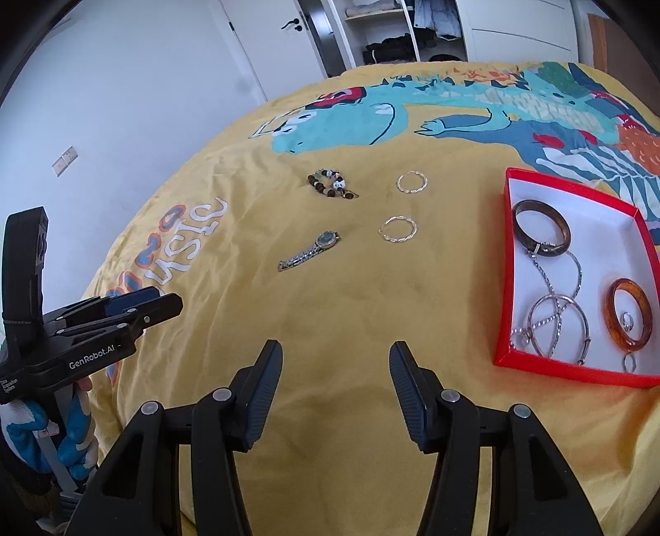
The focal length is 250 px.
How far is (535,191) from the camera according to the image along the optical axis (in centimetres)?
20.8

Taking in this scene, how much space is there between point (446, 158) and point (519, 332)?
25.7 centimetres

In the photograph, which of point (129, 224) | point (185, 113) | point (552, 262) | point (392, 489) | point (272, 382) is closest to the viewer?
point (272, 382)

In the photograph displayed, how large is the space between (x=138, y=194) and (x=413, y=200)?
1653 mm

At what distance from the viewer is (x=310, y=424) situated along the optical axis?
0.171m

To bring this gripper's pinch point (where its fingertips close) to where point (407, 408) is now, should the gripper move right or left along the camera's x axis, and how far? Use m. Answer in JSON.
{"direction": "right", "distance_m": 0.025}

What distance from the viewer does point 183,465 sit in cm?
16.1

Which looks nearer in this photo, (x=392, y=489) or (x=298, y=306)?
(x=392, y=489)

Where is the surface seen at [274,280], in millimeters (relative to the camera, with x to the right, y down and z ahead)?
(-66, -1, 270)

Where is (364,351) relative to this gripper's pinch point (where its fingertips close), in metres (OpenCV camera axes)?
(0.021, 0.019, 0.066)

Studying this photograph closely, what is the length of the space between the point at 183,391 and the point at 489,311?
0.299m

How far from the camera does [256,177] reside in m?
0.433

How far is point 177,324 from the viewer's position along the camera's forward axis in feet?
0.888

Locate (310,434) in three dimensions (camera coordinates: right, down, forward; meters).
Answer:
(-0.019, 0.115, 0.166)

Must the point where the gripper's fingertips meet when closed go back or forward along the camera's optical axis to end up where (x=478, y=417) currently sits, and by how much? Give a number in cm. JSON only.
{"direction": "back", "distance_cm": 6.7}

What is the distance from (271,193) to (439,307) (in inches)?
12.06

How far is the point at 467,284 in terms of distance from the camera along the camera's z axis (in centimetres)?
20.0

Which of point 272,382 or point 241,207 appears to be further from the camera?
point 241,207

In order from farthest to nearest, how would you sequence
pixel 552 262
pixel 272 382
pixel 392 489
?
1. pixel 552 262
2. pixel 392 489
3. pixel 272 382

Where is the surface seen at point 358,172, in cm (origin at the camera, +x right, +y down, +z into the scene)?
(3.3, -15.6, 34.2)

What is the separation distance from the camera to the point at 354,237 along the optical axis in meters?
0.276

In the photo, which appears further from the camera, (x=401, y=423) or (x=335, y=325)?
(x=335, y=325)

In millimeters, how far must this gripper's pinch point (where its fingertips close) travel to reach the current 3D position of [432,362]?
87

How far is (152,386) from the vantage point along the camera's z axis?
0.224m

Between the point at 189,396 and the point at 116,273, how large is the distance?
18.05 inches

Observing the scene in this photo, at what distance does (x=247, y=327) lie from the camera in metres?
0.241

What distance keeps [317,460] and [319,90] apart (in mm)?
1093
